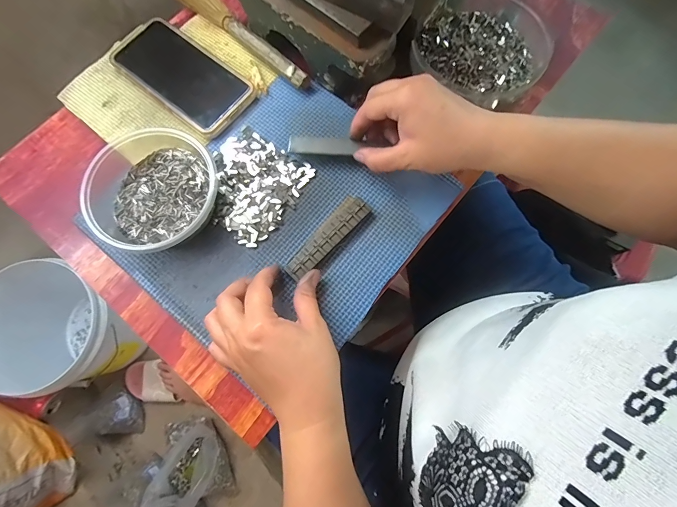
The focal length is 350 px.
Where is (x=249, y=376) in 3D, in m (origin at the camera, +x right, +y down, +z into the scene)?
(-0.068, 0.094, 0.266)

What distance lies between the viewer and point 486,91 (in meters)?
0.35

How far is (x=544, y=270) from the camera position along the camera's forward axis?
455 millimetres

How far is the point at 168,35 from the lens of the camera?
1.273ft

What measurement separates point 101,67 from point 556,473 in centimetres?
53.6

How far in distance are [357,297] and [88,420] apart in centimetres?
87.4

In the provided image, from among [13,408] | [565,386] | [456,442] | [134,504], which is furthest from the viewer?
[134,504]

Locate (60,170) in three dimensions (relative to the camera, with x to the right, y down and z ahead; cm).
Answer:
(-29.6, -8.9, 37.2)

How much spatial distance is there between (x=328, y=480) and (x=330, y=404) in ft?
0.16

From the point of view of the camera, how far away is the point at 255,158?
34.9 cm

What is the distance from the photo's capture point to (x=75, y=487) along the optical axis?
72.9 centimetres

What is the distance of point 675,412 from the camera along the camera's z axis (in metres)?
0.16

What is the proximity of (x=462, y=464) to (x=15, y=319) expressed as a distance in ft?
3.32

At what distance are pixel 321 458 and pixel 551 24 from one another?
0.52m

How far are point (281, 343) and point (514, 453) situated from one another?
0.15 meters

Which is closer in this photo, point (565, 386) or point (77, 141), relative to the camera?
point (565, 386)

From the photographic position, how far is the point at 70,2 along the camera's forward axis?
0.47m

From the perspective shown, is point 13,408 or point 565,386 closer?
point 565,386

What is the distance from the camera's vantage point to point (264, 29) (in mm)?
369

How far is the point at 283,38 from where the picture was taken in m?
0.36

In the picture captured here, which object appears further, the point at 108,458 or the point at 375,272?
the point at 108,458

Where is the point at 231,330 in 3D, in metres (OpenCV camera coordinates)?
(-0.082, 0.059, 0.267)

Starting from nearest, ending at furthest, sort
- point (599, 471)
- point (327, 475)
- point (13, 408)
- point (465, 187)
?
point (599, 471) < point (327, 475) < point (465, 187) < point (13, 408)
